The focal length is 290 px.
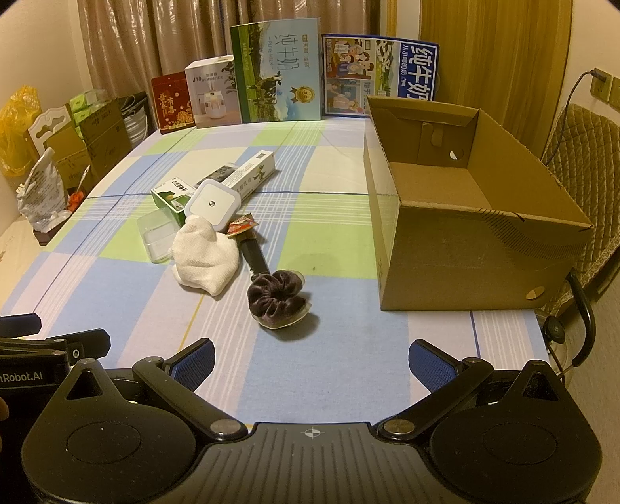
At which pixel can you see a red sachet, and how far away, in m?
[242,226], 0.368 m

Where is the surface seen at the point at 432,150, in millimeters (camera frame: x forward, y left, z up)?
(497, -226, 191)

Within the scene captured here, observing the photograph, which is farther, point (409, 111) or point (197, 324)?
point (409, 111)

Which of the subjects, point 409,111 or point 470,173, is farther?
point 470,173

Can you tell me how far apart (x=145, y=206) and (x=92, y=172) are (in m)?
0.94

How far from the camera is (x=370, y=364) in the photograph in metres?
0.25

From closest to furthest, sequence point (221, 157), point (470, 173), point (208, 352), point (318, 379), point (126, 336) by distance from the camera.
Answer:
point (208, 352)
point (318, 379)
point (126, 336)
point (470, 173)
point (221, 157)

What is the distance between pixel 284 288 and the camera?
0.28 metres

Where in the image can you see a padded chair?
(586, 175)

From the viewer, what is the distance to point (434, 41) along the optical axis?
1.965ft

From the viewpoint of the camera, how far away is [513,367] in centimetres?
23.1

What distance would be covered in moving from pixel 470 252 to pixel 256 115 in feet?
2.13

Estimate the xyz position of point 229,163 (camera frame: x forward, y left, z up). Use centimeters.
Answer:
(55.7, 15.9, 17.8)

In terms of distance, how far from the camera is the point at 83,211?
49.1 centimetres

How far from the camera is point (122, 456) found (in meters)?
0.04

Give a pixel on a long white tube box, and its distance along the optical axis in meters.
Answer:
(251, 177), 0.461 meters

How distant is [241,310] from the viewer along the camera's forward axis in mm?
305

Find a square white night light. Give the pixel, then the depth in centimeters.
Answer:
(212,205), 38.4 centimeters

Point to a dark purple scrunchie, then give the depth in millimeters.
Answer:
(278, 298), 278 millimeters

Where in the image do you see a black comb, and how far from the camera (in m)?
[255, 256], 0.352 m

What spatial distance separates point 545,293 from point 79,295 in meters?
0.60

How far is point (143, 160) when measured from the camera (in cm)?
62.0

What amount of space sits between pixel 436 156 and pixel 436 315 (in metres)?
0.35
